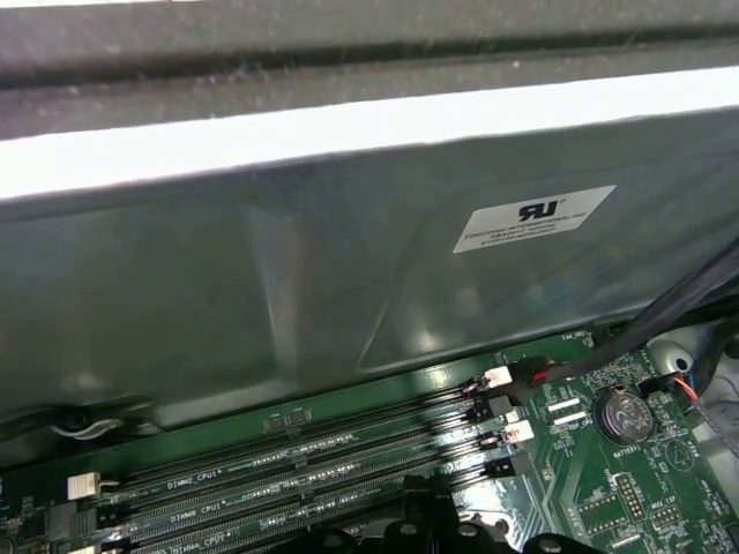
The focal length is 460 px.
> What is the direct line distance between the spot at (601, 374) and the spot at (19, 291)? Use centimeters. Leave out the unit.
20
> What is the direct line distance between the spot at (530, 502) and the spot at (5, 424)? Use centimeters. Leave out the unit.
17
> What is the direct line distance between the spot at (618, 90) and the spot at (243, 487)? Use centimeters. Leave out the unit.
16
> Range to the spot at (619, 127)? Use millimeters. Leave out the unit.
47
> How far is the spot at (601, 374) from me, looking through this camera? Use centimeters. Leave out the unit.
20
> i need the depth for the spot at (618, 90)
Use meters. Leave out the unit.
0.05
